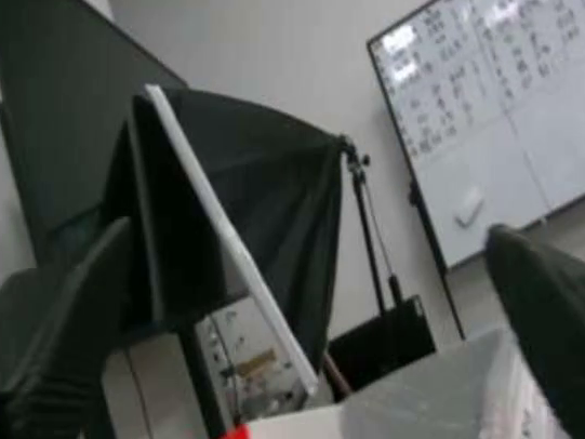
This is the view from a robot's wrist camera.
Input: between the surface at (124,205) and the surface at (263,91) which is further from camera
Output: Seen from the camera, of the surface at (124,205) and the surface at (263,91) the further one is the surface at (263,91).
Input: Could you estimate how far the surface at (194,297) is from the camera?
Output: The image puts the surface at (194,297) at a depth of 4 ft.
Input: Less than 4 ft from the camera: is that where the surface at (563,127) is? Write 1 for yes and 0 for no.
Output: 0
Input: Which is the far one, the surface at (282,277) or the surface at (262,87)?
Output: Given the surface at (282,277) and the surface at (262,87), the farther one from the lens is the surface at (262,87).
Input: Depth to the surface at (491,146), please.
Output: The depth of the surface at (491,146) is 8 ft.
